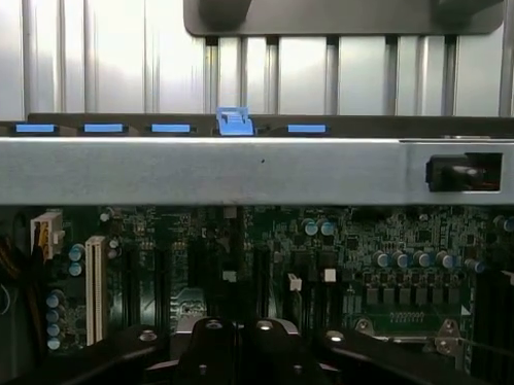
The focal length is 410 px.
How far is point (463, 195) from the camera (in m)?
0.104
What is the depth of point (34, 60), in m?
0.268
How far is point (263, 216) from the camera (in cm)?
25.5
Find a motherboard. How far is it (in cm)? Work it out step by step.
Position in the image: (388, 273)
Edges: (46, 280), (480, 273)
Size in the image = √((480 - 46)² + (280 - 273)²) = 434 px
Physical size ≈ 27.6 cm
Depth = focal length · physical size / size in the image = 410 · 27.6 / 434 = 26.1 cm
